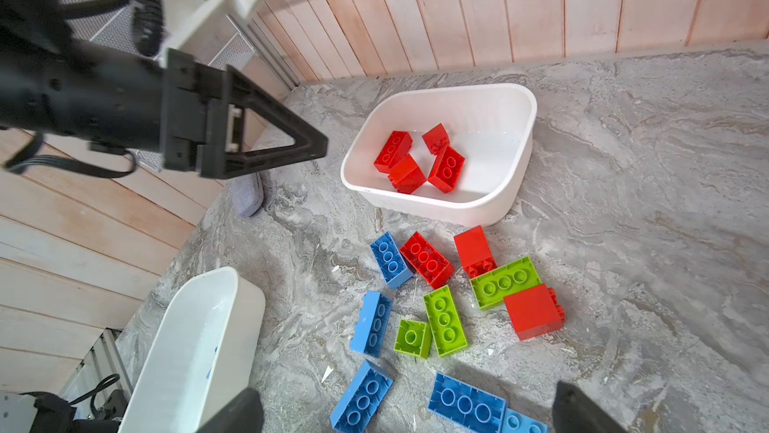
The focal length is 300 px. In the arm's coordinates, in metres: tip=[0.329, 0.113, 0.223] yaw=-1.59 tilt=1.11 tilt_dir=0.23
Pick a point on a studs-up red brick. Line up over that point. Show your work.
Studs-up red brick: pixel (426, 258)
Going straight down, the gripper lands at: (505, 426)
Gap right in the image ≈ -0.062 m
Gap up in the image ≈ 0.161 m
Image right, in the arm's axes = (cos(yaw), sin(yaw)) = (cos(-1.59), sin(-1.59)) = (-0.019, -1.000)
Image up, in the arm's axes = (-sin(yaw), cos(yaw)) = (1.000, -0.019)
Move = gap right × image right + gap up × image up = -0.062 × (-0.019, -1.000) + 0.161 × (1.000, -0.019) = (0.162, 0.059) m
New position = tip + move = (0.329, 0.113) + (0.162, 0.059) = (0.491, 0.172) m
Length of the move = √(0.162² + 0.059²) = 0.172 m
Lined up to begin with (within 0.02 m)? 0.172 ≥ 0.02, so no
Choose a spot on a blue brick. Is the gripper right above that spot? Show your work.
Blue brick: pixel (389, 258)
Going straight down, the gripper lands at: (505, 426)
Gap right in the image ≈ -0.110 m
Gap up in the image ≈ 0.172 m
Image right, in the arm's axes = (cos(yaw), sin(yaw)) = (cos(-1.59), sin(-1.59)) = (-0.019, -1.000)
Image up, in the arm's axes = (-sin(yaw), cos(yaw)) = (1.000, -0.019)
Move = gap right × image right + gap up × image up = -0.110 × (-0.019, -1.000) + 0.172 × (1.000, -0.019) = (0.174, 0.107) m
New position = tip + move = (0.329, 0.113) + (0.174, 0.107) = (0.503, 0.220) m
Length of the move = √(0.174² + 0.107²) = 0.204 m
Lined up (within 0.02 m)? 0.204 ≥ 0.02, so no
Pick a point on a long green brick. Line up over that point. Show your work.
Long green brick: pixel (504, 282)
Going straight down, the gripper lands at: (505, 426)
Gap right in the image ≈ 0.020 m
Gap up in the image ≈ 0.117 m
Image right, in the arm's axes = (cos(yaw), sin(yaw)) = (cos(-1.59), sin(-1.59)) = (-0.019, -1.000)
Image up, in the arm's axes = (-sin(yaw), cos(yaw)) = (1.000, -0.019)
Move = gap right × image right + gap up × image up = 0.020 × (-0.019, -1.000) + 0.117 × (1.000, -0.019) = (0.117, -0.022) m
New position = tip + move = (0.329, 0.113) + (0.117, -0.022) = (0.446, 0.091) m
Length of the move = √(0.117² + (-0.022)²) = 0.119 m
Lined up to begin with (within 0.02 m)? 0.119 ≥ 0.02, so no
